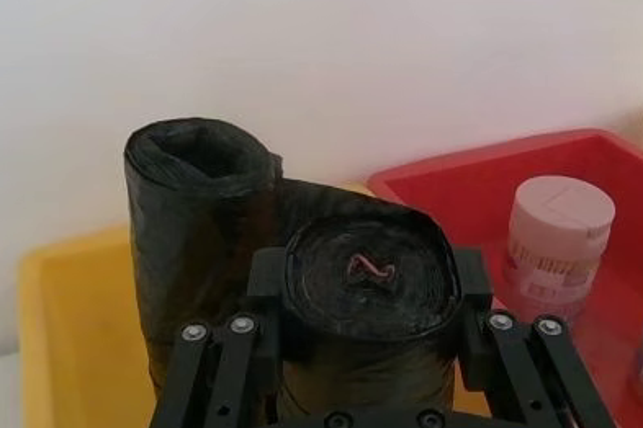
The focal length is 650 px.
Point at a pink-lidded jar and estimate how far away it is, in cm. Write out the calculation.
Position in the image: (563, 216)
Opposite edges: (509, 240), (600, 259)
Size in the image = sqrt((600 - 509)^2 + (259 - 240)^2) = 93 px
Physical size: about 4.8 cm
Distance = focal length * physical size / size in the image = 650 * 4.8 / 93 = 33.5 cm
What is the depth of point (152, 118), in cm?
30.1
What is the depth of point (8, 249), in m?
0.308
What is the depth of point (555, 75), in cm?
41.5
